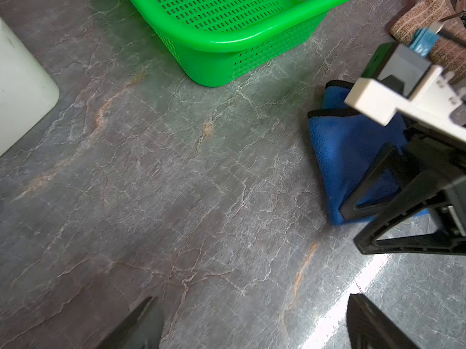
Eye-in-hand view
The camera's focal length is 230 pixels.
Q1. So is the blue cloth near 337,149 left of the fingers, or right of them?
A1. For the blue cloth near 337,149, it's right.

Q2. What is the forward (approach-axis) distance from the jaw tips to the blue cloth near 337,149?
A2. The blue cloth near 337,149 is 0.174 m ahead.

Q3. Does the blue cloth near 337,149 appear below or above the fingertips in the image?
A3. The blue cloth near 337,149 appears above the fingertips in the image.

